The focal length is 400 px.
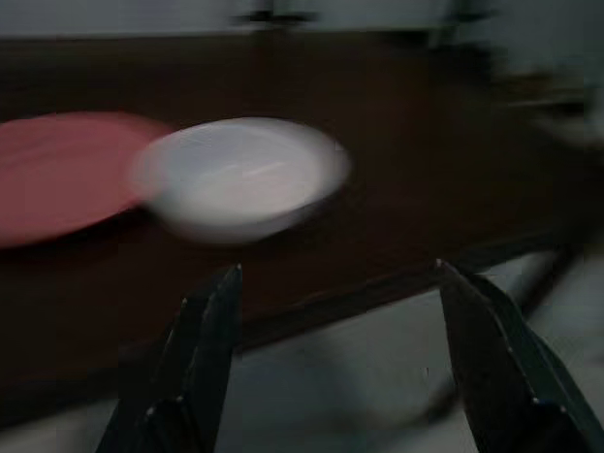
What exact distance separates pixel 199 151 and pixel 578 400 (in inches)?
13.67

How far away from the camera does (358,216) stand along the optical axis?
34.8 cm

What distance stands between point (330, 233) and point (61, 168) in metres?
0.251

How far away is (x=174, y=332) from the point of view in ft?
0.257

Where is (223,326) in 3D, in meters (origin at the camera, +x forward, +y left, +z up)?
(0.093, 0.018, -0.023)

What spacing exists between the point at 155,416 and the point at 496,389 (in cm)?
6.2

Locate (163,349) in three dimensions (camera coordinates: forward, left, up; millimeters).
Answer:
(75, 26, -23)

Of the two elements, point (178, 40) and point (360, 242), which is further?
point (178, 40)

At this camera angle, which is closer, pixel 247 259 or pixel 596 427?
pixel 596 427

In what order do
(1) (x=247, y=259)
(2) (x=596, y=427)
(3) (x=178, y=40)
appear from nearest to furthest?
(2) (x=596, y=427)
(1) (x=247, y=259)
(3) (x=178, y=40)

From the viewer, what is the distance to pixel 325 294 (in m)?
0.281

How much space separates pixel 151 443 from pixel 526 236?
0.380 meters

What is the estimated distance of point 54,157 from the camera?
1.241 feet

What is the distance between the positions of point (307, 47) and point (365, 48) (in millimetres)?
125

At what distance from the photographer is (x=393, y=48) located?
0.844 metres

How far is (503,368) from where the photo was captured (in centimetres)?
7.4

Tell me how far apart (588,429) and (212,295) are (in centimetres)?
7.2

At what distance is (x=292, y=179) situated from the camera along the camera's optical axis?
0.362m

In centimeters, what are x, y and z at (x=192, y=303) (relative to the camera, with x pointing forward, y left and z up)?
(8.6, 2.3, -1.6)

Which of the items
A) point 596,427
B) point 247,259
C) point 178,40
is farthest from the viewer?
point 178,40

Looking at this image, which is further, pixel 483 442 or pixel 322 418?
pixel 322 418

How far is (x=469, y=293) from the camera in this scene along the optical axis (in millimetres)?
91

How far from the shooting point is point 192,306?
0.281 feet
